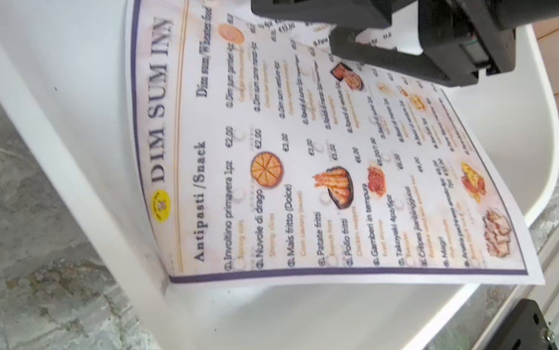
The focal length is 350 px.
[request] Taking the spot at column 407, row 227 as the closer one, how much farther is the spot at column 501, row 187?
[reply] 2.4 cm
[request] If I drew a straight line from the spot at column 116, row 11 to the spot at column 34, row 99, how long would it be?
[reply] 9.4 cm
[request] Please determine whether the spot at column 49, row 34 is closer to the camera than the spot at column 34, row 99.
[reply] No
